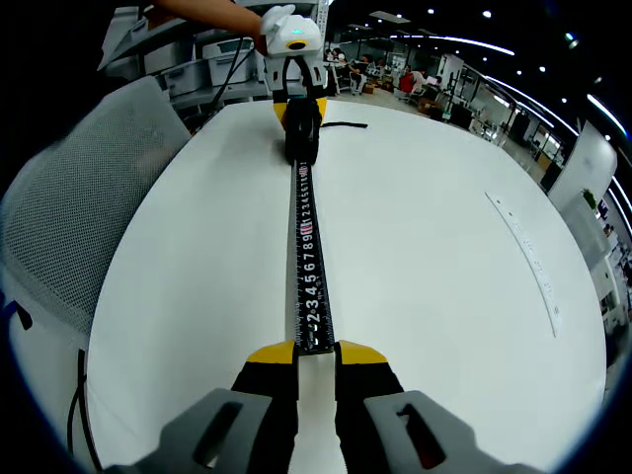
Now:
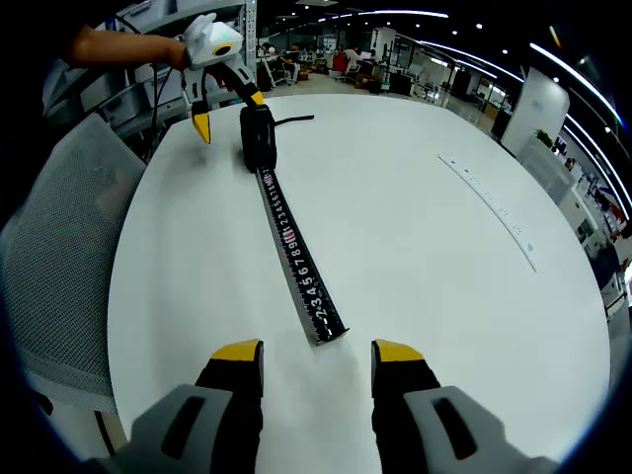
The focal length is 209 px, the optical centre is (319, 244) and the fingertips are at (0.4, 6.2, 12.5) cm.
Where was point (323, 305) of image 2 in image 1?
[318, 309]
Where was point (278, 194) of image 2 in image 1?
[309, 186]
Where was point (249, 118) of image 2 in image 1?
[296, 109]
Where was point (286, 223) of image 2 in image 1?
[308, 215]
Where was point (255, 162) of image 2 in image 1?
[294, 153]
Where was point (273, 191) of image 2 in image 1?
[304, 182]
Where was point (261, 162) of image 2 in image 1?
[300, 155]
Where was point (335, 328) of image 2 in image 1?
[322, 338]
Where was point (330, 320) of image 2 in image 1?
[320, 328]
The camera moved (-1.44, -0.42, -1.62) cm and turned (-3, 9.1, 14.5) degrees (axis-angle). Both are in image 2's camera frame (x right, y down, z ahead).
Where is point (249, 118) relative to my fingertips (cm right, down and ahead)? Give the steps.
Same point in image 1: (296, 109)
Lens distortion: too large to triangulate
Depth ≈ 22.3 cm
Right of the camera ≈ -9.0 cm
Down from the camera ≈ -16.3 cm
Offset = (right, down, depth) − fingertips = (-9.0, -16.3, 22.3) − (0.4, 6.2, 12.5) = (-9.4, -22.5, 9.8) cm
Is that point where the fingertips would close? no
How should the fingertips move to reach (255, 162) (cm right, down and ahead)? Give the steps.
Same point in image 1: (294, 153)
Lens distortion: too large to triangulate
Depth ≈ 25.5 cm
Right of the camera ≈ -8.6 cm
Down from the camera ≈ -11.0 cm
Offset = (right, down, depth) − fingertips = (-8.6, -11.0, 25.5) − (0.4, 6.2, 12.5) = (-9.0, -17.2, 13.0) cm
Is that point where the fingertips would close? no
